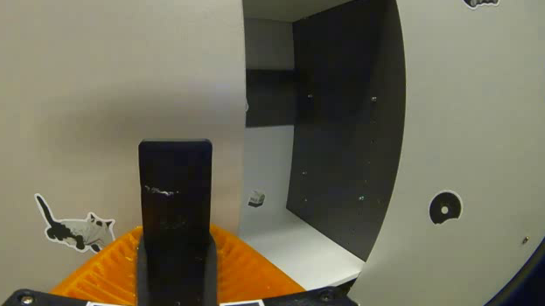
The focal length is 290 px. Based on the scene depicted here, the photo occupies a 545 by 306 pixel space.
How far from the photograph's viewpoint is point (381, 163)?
1.198 ft

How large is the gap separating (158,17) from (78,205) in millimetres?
139

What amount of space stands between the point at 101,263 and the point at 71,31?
0.143 metres

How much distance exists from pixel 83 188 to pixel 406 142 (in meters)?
0.325

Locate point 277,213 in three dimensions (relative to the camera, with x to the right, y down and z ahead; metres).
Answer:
(0.018, 0.151, 0.610)

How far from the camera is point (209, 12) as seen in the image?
14.3 centimetres

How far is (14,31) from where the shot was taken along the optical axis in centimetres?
9.7

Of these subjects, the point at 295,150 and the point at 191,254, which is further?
the point at 295,150

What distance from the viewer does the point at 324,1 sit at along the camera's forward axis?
0.364 metres

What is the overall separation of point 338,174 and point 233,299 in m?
0.391

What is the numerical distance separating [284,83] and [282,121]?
0.084 metres

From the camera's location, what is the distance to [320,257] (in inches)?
17.19

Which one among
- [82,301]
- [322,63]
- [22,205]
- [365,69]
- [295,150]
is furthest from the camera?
[295,150]

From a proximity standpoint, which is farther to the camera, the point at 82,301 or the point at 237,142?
the point at 237,142

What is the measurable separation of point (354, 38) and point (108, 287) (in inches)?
16.38

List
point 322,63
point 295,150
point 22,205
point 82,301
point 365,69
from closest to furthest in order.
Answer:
point 82,301 < point 22,205 < point 365,69 < point 322,63 < point 295,150

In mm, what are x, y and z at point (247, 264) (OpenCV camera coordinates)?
(-7, 54, 113)

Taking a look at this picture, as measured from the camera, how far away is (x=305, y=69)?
0.504 metres

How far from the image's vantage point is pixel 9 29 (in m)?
0.094

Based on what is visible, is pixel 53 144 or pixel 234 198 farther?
pixel 234 198

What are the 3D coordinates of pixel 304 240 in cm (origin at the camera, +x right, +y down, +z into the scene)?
(6.9, 18.0, 49.2)

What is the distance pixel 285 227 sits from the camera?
547mm

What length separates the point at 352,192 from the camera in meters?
0.428
